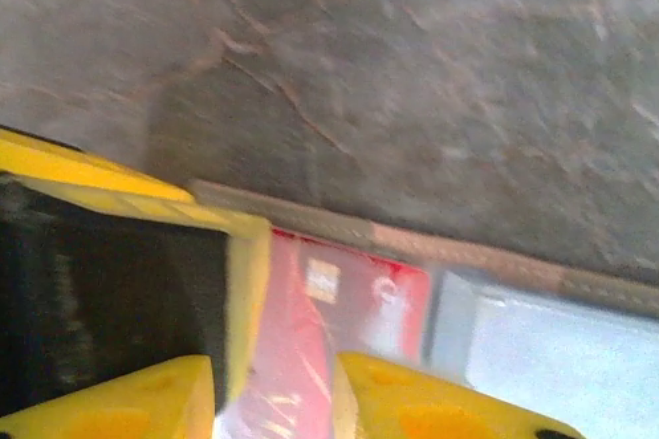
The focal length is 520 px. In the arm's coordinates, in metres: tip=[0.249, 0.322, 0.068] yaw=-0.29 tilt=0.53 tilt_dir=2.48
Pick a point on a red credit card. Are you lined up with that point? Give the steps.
Red credit card: at (337, 297)
Where the gripper would land: (354, 278)
Offset right in the picture ≈ -0.004 m
Offset up in the picture ≈ -0.007 m
Picture right, in the arm's axes = (cos(yaw), sin(yaw)) = (cos(-0.29), sin(-0.29)) = (0.958, -0.286)
Picture up, in the arm's axes = (-sin(yaw), cos(yaw)) = (0.286, 0.958)
Move = offset right × picture right + offset up × picture up = -0.004 × (0.958, -0.286) + (-0.007) × (0.286, 0.958) = (-0.006, -0.006) m
Goal = tip + move = (0.249, 0.322) + (-0.006, -0.006) = (0.243, 0.316) m
Distance to move = √((-0.006)² + (-0.006)²) = 0.008 m
Lined up (within 0.02 m)? 0.008 < 0.02, so yes
